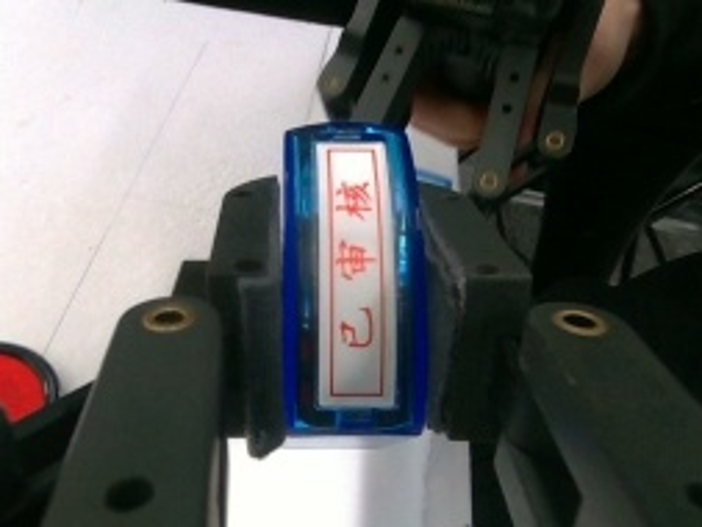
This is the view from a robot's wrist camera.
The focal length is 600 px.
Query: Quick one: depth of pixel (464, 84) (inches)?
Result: About 9.3 inches.
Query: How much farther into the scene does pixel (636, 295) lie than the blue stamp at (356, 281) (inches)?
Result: About 10.6 inches.
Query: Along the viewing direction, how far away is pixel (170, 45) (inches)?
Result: About 18.1 inches.
